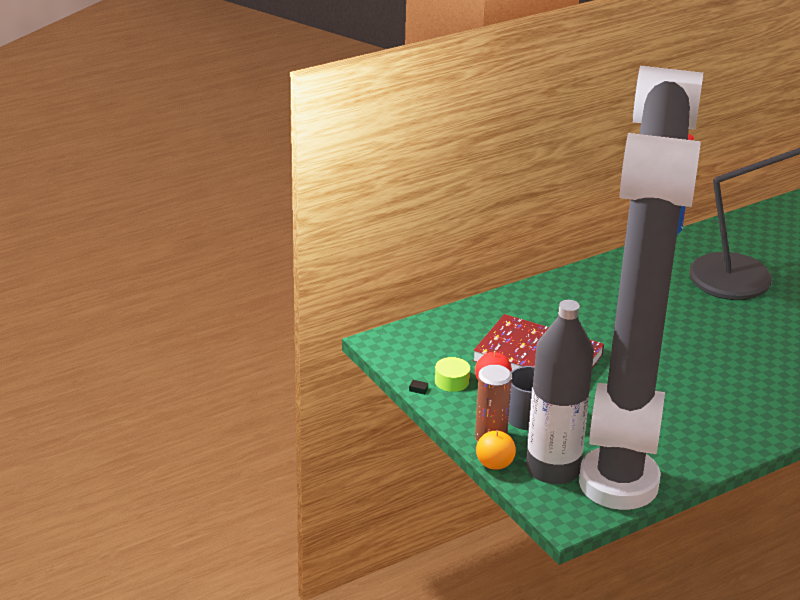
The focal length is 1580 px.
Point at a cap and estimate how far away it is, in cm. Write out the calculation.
Position in the image: (452, 374)
Edges: (435, 374), (468, 374)
Apparent size = 468 − 435 = 33 px
True size ≈ 5.6 cm
Distance = focal length × true size / apparent size = 1580 × 5.6 / 33 = 268.1 cm
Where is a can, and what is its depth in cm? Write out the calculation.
Position in the image: (493, 400)
Edges: (491, 430), (496, 365)
Apparent size = √((496 − 491)² + (430 − 365)²) = 65 px
True size ≈ 10.7 cm
Distance = focal length × true size / apparent size = 1580 × 10.7 / 65 = 260.1 cm
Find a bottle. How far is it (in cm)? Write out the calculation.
Position in the image: (560, 398)
Edges: (533, 389), (588, 394)
Apparent size = √((588 − 533)² + (394 − 389)²) = 55 px
True size ≈ 8.4 cm
Distance = focal length × true size / apparent size = 1580 × 8.4 / 55 = 241.3 cm
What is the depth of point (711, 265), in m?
3.040
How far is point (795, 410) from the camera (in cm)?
268.9
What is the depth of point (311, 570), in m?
3.312
